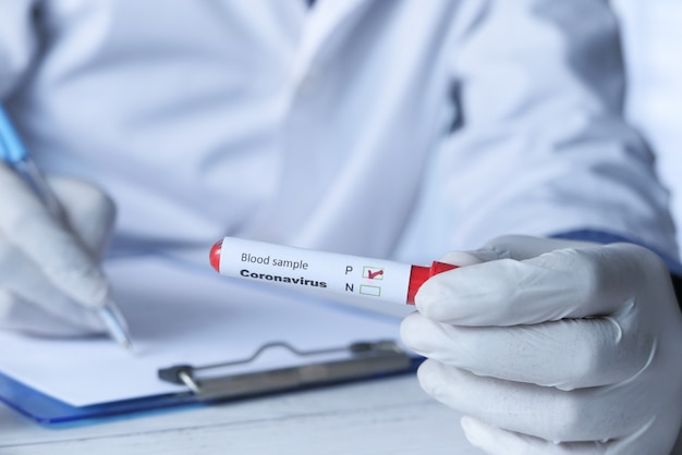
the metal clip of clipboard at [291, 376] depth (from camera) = 54.7 cm
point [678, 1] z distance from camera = 71.2 cm
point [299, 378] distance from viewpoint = 54.9 cm
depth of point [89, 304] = 57.3 cm
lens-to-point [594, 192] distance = 64.1 cm
